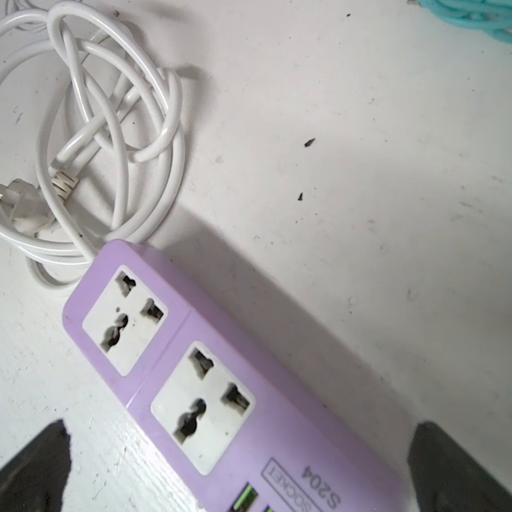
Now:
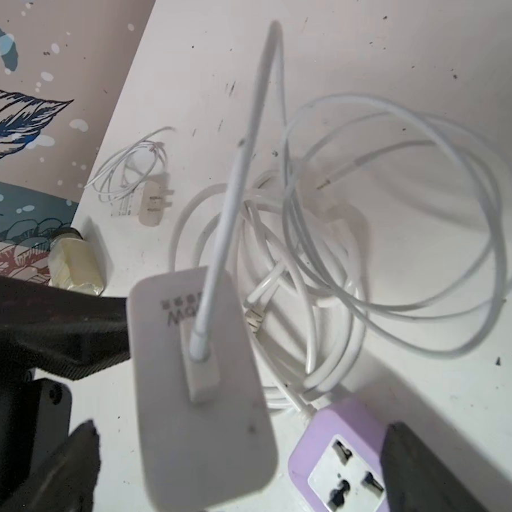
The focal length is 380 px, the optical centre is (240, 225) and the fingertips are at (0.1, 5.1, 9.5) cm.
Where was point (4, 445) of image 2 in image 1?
out of view
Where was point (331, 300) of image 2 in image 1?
[148, 152]
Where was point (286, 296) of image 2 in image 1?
[105, 158]
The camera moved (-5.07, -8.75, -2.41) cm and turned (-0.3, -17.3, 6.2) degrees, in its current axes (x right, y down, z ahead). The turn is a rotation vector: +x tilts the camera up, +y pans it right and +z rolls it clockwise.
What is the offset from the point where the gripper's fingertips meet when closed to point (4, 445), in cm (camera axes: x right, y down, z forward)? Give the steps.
Match in image 1: out of view, so can't triangulate
Depth ≈ 13.3 cm
Right of the camera ≈ -8.3 cm
Down from the camera ≈ 7.2 cm
Offset = (right, down, depth) − fingertips = (-8.3, 7.2, 13.3) − (0.1, 5.1, 9.5) = (-8.4, 2.1, 3.8) cm
Is that point where the fingertips would close? no
